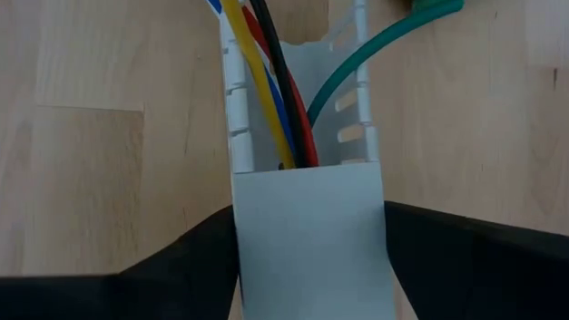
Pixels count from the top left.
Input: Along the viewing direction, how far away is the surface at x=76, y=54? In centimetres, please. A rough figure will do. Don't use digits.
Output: Eleven centimetres.
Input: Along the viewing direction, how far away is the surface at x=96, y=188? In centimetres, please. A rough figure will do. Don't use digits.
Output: Eleven centimetres.
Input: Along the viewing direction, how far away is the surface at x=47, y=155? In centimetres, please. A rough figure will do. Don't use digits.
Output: Eleven centimetres.
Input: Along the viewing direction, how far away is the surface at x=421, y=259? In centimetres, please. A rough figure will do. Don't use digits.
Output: Eight centimetres.
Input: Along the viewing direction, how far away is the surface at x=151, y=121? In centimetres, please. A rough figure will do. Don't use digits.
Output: Twelve centimetres.
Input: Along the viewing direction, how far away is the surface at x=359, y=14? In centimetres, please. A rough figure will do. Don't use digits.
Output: Eleven centimetres.
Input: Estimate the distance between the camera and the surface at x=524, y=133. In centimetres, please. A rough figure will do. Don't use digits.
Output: Fifteen centimetres.
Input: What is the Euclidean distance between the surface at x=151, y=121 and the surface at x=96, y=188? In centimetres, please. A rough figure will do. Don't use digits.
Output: Three centimetres.
